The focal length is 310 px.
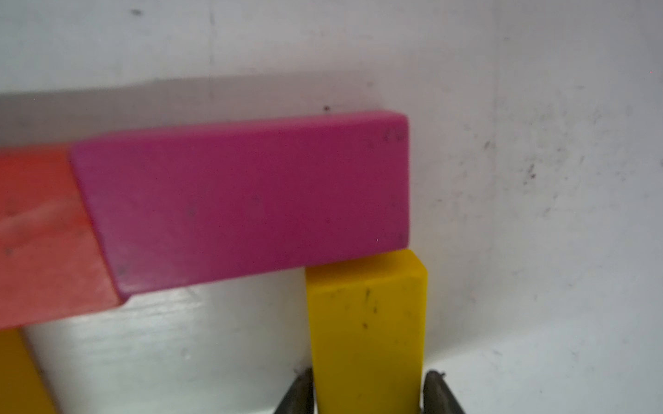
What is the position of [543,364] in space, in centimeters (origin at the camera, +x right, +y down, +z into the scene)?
(7.5, 5.2, 10.2)

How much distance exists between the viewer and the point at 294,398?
0.080 meters

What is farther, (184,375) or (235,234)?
(184,375)

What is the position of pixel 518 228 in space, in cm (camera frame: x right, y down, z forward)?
(5.2, 0.6, 8.1)

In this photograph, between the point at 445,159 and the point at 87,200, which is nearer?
the point at 87,200

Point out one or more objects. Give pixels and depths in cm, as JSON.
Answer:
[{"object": "white table", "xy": [587, 129], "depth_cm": 7.5}, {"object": "short yellow block", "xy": [366, 310], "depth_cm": 6.6}, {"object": "magenta block", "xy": [246, 194], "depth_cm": 5.1}]

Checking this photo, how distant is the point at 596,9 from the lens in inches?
2.59

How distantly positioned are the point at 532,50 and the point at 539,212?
0.039 m

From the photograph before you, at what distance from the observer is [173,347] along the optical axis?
0.245 feet

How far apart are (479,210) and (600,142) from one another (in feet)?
0.123

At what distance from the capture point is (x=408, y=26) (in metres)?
0.061

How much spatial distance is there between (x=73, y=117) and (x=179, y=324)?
4.3 centimetres

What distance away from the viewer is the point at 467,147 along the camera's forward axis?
0.234 ft

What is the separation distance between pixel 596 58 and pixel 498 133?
0.094ft

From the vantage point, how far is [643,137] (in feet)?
0.260

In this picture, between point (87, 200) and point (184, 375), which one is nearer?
point (87, 200)

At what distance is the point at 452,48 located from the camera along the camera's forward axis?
6.4cm

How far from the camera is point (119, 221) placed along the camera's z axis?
0.162 feet
